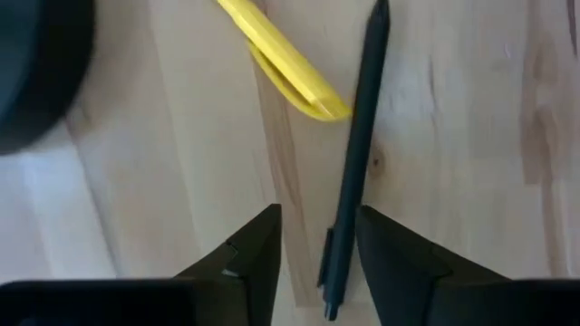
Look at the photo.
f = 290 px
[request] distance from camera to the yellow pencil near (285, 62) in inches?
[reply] 4.9
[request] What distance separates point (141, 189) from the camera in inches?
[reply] 6.0
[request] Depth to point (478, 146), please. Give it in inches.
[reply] 5.1
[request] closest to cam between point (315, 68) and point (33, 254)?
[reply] point (315, 68)
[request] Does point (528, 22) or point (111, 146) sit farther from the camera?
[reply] point (111, 146)
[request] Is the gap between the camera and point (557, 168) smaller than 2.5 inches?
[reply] No
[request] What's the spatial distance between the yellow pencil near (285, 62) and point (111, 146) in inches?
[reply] 4.0
